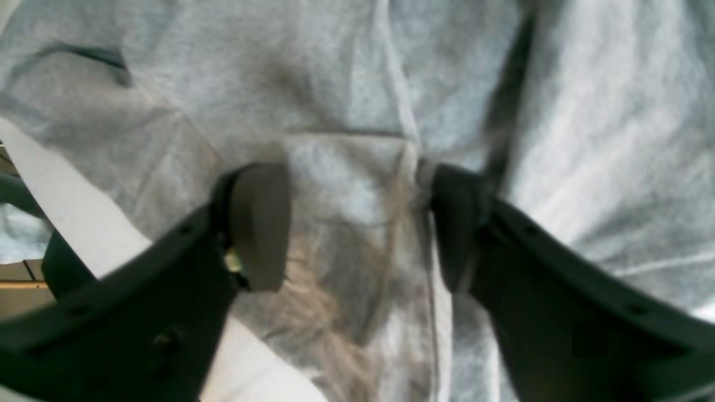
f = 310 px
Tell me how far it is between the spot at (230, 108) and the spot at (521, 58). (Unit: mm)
150mm.

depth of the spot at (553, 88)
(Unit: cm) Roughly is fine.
12cm.

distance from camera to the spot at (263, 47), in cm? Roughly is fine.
17cm.

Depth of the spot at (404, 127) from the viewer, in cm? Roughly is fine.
15cm.

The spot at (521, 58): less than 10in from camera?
Yes.

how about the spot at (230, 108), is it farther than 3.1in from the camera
Yes.

